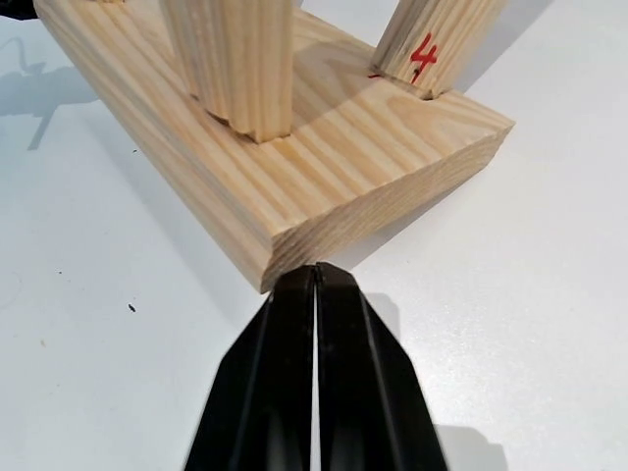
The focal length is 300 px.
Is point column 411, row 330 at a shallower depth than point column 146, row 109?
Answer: No.
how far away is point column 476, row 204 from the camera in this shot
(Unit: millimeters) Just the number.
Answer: 153
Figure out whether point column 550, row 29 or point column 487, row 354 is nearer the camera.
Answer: point column 487, row 354
